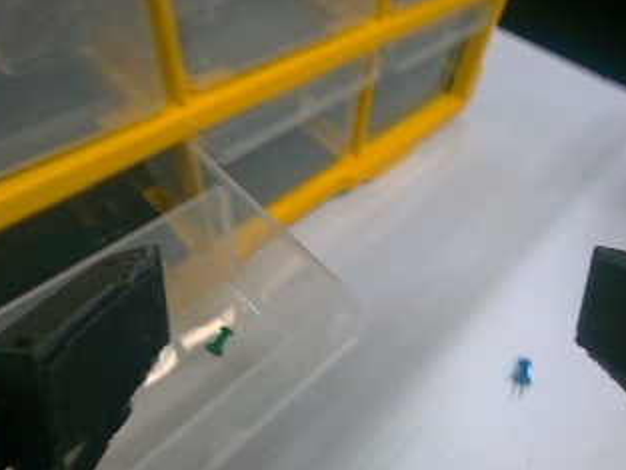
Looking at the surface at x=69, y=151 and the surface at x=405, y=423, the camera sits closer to the surface at x=69, y=151.
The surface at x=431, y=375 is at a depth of 237 mm.
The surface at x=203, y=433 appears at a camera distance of 119 mm.
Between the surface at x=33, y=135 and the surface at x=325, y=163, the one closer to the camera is the surface at x=33, y=135.
